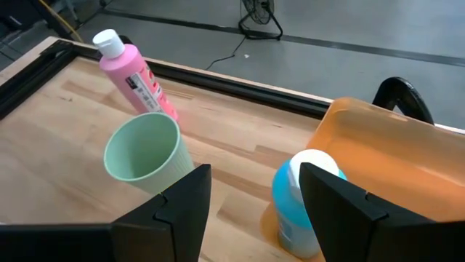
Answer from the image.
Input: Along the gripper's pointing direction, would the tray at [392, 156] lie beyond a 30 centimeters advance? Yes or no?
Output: no
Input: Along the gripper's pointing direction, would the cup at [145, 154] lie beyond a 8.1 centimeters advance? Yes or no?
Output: yes
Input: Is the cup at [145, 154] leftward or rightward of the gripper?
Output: Looks like left.
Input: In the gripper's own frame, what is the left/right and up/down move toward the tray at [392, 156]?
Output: Move 7.3 inches to the right and 3.1 inches down.
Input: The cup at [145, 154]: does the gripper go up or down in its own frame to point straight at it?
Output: To aim directly at the cup at [145, 154], the end effector must shift, in its own frame, down.
